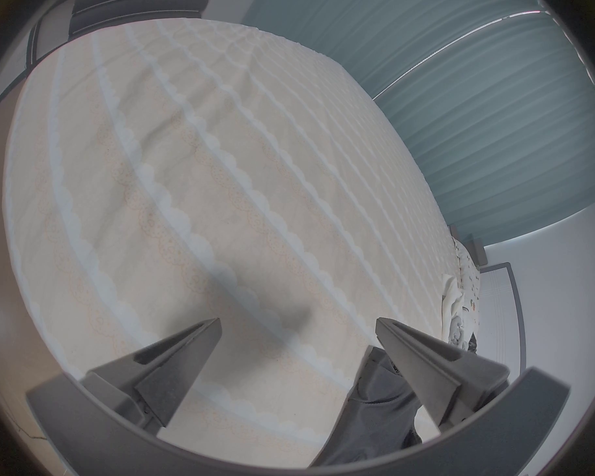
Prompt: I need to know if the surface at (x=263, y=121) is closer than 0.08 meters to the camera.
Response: no

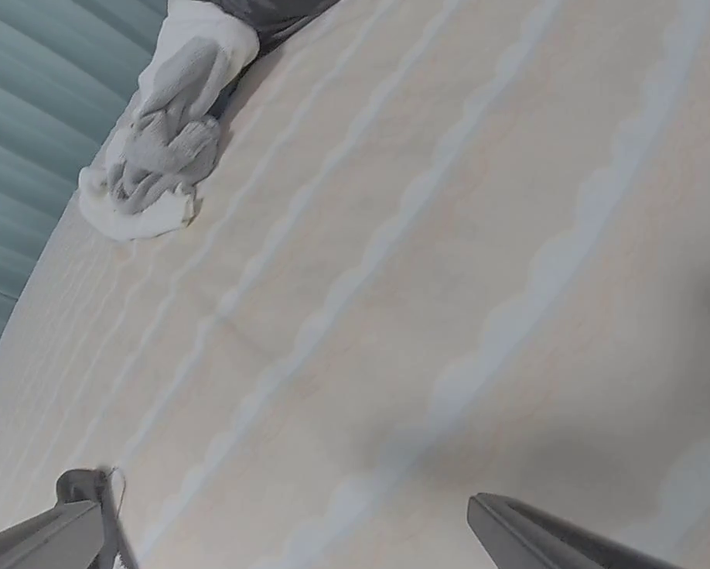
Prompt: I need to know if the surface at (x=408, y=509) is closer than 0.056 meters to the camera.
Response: no

